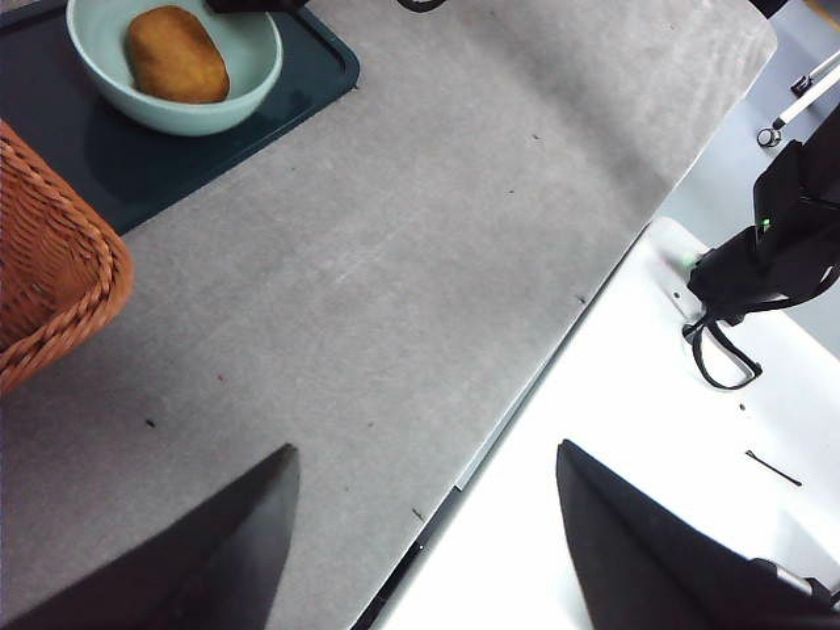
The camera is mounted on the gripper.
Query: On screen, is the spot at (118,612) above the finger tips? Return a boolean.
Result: False.
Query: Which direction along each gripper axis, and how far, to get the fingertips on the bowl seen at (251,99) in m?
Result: 0.110 meters left, 0.067 meters up and 0.285 meters forward in the gripper frame.
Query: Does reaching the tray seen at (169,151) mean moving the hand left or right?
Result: That's left.
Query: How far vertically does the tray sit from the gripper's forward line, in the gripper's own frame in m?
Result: Roughly 0.035 meters up.
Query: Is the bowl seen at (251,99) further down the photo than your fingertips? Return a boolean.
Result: False.
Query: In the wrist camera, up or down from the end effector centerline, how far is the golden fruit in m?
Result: 0.093 meters up.
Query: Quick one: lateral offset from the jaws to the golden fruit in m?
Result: 0.157 meters left.
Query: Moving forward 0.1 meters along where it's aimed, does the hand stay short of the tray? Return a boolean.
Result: true
